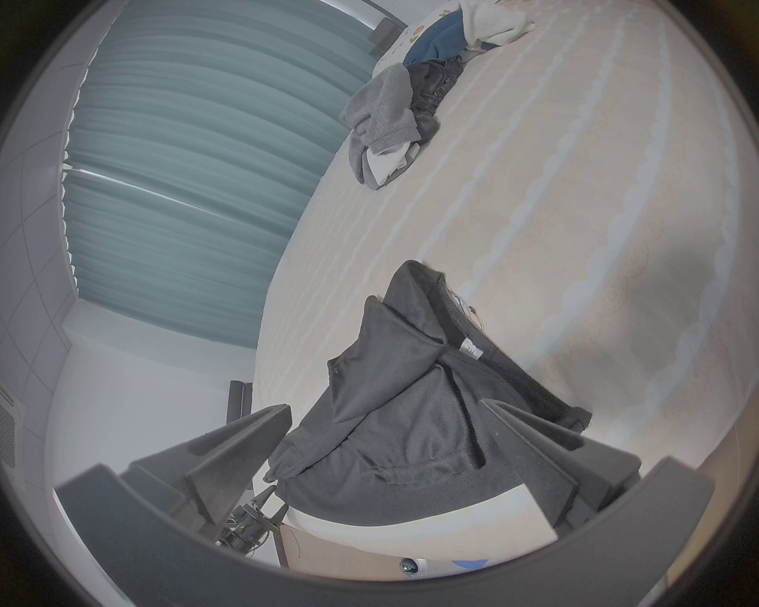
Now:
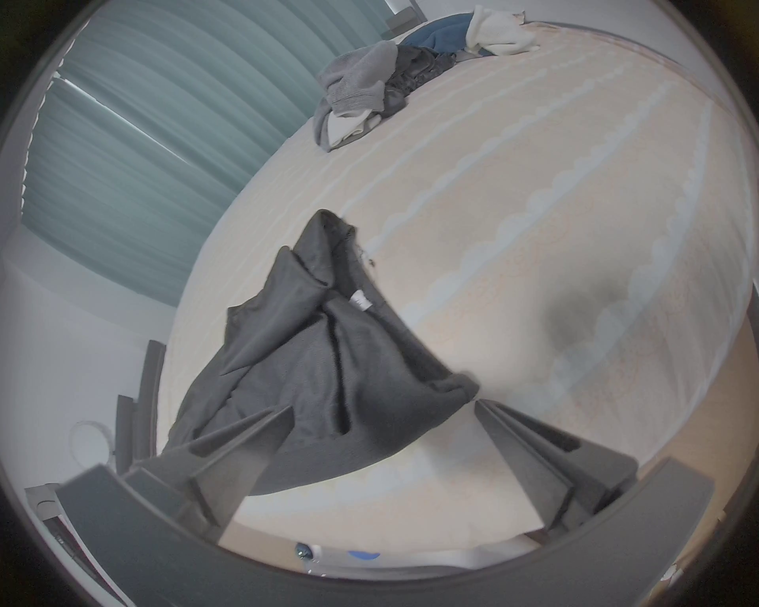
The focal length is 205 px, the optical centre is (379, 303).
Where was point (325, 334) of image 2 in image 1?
[445, 384]
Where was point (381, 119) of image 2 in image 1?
[420, 146]
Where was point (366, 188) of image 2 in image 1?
[438, 229]
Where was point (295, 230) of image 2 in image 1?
[373, 277]
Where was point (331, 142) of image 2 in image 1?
[378, 181]
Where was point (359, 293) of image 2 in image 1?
[468, 341]
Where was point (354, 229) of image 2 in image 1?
[441, 275]
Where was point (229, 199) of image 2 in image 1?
[282, 245]
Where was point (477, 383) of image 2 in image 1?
[590, 413]
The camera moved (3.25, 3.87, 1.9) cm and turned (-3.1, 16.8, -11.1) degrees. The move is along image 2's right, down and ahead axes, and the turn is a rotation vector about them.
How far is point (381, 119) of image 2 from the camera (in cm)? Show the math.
Same point in image 1: (420, 146)
Lens distortion: too large to triangulate
Depth by eye ≈ 27.0 cm
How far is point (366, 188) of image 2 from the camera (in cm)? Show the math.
Same point in image 1: (438, 229)
Lens distortion: too large to triangulate
Depth by eye ≈ 20.8 cm
